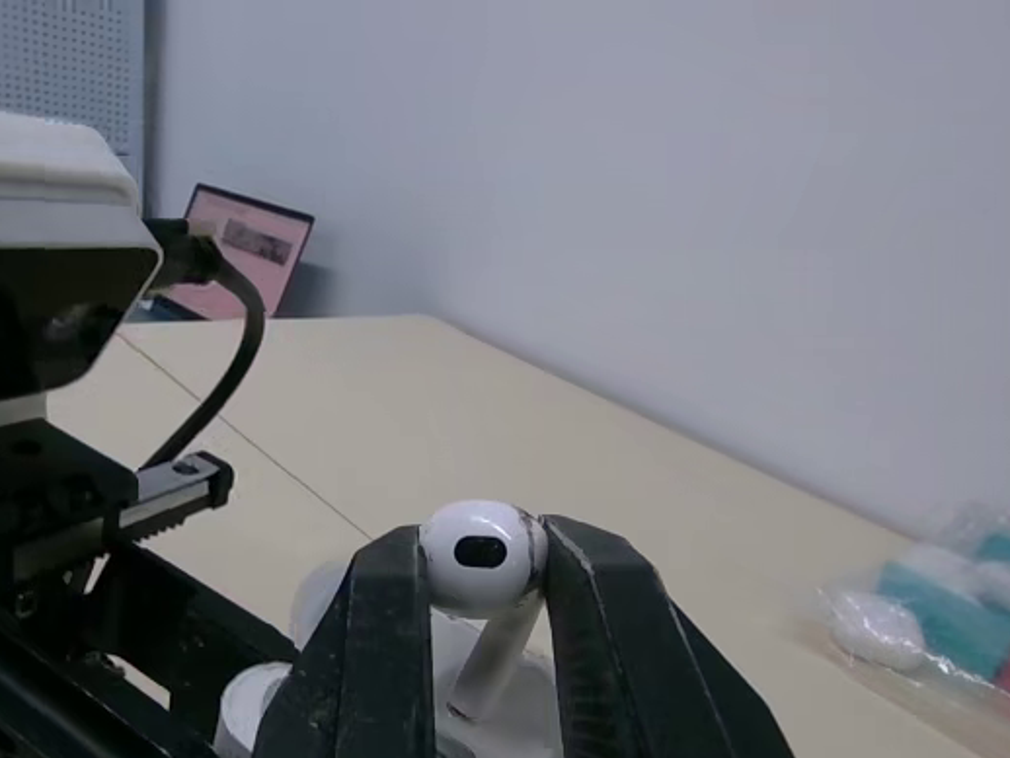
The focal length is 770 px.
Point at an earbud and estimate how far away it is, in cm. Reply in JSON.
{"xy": [486, 550], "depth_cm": 9.5}
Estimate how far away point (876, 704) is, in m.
0.376
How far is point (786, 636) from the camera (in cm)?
41.6
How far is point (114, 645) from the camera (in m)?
0.154
